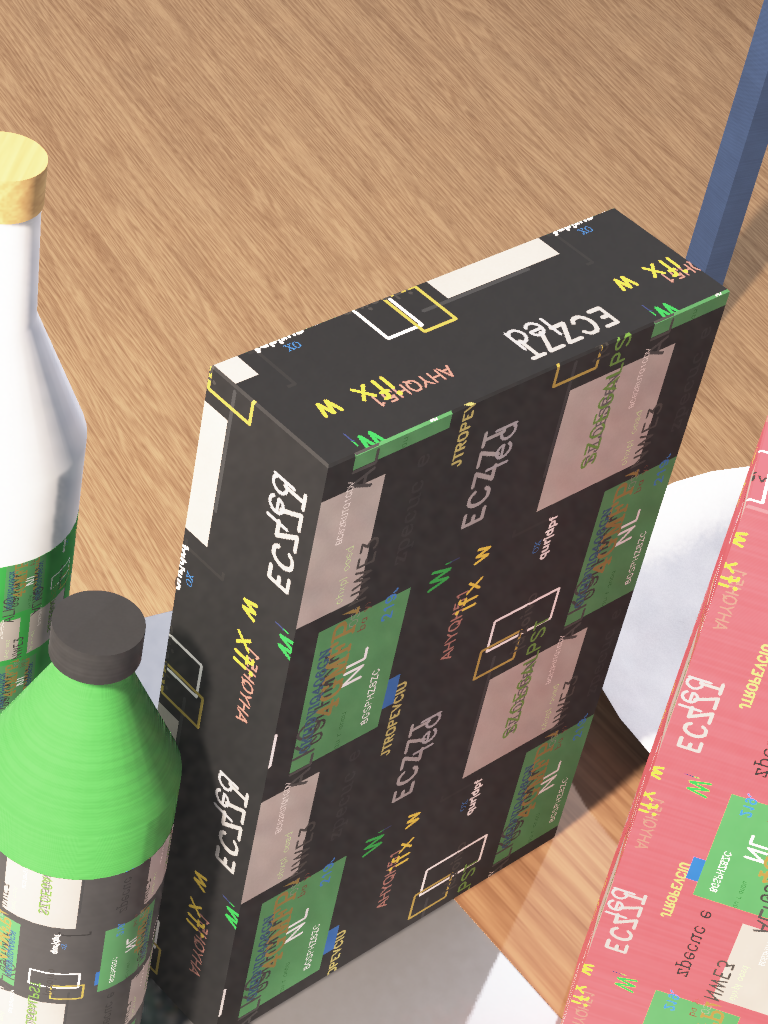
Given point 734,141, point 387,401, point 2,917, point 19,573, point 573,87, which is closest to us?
point 387,401

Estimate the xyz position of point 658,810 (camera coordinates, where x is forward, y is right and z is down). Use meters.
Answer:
(0.833, 0.096, 0.104)

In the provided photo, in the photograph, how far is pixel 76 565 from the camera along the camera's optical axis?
7.385 feet

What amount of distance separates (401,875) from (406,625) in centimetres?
15.6

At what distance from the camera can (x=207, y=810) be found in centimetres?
84.5

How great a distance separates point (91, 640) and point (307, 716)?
8.7 centimetres

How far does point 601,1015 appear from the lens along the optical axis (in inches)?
35.65

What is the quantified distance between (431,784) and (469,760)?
2.0 cm

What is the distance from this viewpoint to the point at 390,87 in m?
3.012

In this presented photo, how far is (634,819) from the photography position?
84.3cm

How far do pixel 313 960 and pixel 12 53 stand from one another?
2172 mm

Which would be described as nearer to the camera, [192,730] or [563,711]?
[192,730]

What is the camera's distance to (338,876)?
892 mm

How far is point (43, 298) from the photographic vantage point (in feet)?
8.389

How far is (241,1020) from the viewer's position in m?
0.908

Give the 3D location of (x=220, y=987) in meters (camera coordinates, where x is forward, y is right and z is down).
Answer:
(0.883, -0.060, 0.176)
